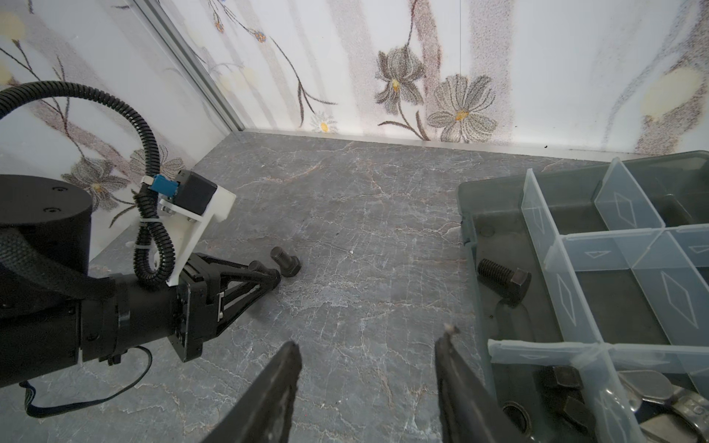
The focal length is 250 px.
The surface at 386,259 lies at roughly 0.29 m from the camera.
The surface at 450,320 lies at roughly 0.23 m from the camera.
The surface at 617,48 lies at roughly 0.25 m from the camera.
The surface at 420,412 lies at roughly 0.20 m from the camera.
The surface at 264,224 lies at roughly 0.40 m from the camera.
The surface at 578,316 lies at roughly 0.17 m from the camera.
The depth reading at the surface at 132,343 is 0.20 m.
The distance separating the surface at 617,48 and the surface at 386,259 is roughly 0.31 m.
